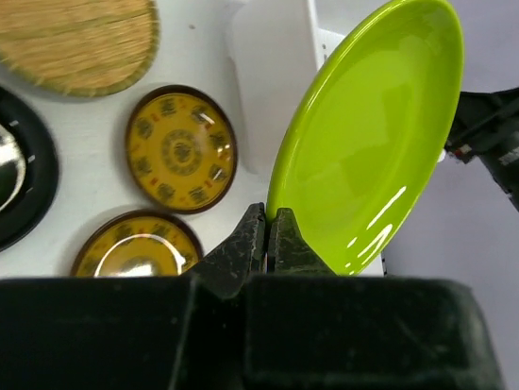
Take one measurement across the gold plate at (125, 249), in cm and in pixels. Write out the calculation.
Physical size: about 12.3 cm
Edges: (85, 243), (199, 243)
Apparent size = 199 - 85 = 114 px
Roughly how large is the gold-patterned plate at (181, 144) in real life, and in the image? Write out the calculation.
Physical size: about 14.8 cm
Edges: (181, 86), (181, 212)
Apparent size = 212 - 86 = 126 px
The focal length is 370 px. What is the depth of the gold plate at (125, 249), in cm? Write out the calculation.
Distance = focal length * physical size / apparent size = 370 * 12.3 / 114 = 39.9 cm
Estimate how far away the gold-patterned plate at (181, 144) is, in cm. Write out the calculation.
Distance = focal length * physical size / apparent size = 370 * 14.8 / 126 = 43.5 cm
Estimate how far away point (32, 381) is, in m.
0.03
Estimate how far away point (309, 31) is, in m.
0.38
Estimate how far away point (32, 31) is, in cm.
32.7
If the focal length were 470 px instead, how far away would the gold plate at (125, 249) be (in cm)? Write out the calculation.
Distance = focal length * physical size / apparent size = 470 * 12.3 / 114 = 50.7 cm
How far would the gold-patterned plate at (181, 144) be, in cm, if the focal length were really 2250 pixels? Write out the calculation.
Distance = focal length * physical size / apparent size = 2250 * 14.8 / 126 = 264.3 cm
